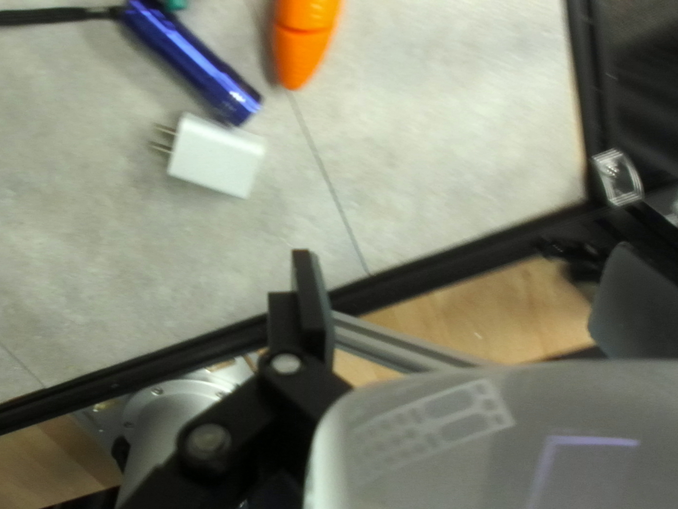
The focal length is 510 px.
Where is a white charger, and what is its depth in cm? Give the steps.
Pixel: (214, 155)
Edge pixels: (173, 142), (258, 169)
Size in pixels = √((258 − 173)² + (169 − 142)²) = 89 px
True size ≈ 5.4 cm
Distance from the camera = focal length × true size / size in pixels = 510 × 5.4 / 89 = 30.9 cm
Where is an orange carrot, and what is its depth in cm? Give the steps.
Pixel: (305, 43)
Edge pixels: (271, 45), (329, 45)
Size in pixels = 329 − 271 = 58 px
True size ≈ 3.2 cm
Distance from the camera = focal length × true size / size in pixels = 510 × 3.2 / 58 = 28.1 cm
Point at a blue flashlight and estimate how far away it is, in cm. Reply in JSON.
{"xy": [184, 52], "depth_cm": 28.1}
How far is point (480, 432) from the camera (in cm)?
7.2
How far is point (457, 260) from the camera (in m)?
0.37
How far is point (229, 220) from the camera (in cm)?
36.2
